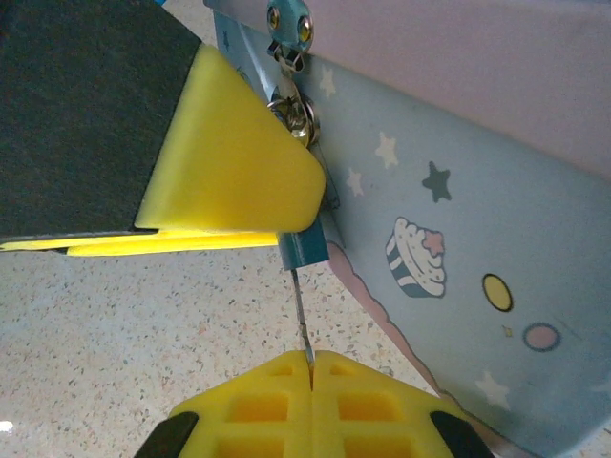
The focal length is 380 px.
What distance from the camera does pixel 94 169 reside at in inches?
2.29

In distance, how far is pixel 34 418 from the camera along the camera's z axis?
243mm

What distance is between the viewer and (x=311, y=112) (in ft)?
0.321

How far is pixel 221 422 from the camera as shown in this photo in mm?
62

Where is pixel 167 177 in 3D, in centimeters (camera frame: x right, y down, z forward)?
(-2.3, -0.9, 6.0)

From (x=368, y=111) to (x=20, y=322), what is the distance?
346mm

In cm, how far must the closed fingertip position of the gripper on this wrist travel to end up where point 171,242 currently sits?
5.1

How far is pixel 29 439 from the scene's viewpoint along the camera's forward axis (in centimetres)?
23.7

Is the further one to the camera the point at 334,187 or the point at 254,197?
the point at 334,187

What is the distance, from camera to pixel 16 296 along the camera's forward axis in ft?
1.056

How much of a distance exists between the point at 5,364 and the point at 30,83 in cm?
32.0

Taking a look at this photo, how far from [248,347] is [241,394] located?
0.445ft

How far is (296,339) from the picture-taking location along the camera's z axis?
0.633ft

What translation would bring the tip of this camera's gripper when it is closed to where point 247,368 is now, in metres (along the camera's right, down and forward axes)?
(-0.033, 0.037, 0.103)

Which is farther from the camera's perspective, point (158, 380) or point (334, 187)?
point (158, 380)

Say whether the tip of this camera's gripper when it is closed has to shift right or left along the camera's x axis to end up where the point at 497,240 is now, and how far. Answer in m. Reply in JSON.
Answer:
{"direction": "right", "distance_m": 0.027}

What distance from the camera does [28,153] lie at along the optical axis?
0.183 ft

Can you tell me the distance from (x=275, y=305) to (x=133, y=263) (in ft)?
0.429

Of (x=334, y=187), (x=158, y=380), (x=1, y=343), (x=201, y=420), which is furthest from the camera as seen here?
(x=1, y=343)

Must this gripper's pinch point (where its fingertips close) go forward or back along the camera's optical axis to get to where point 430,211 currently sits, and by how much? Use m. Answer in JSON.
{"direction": "back", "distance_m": 0.025}

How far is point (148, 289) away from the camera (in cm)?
25.6

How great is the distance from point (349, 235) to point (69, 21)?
6.9 centimetres

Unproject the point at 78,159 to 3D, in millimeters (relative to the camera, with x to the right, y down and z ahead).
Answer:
(-35, -11, 58)

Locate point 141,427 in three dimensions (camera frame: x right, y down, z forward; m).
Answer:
(-0.092, 0.109, 0.206)

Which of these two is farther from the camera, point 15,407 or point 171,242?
point 15,407

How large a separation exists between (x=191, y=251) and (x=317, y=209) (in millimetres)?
187

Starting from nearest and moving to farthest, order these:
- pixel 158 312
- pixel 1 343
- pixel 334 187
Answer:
pixel 334 187 < pixel 158 312 < pixel 1 343
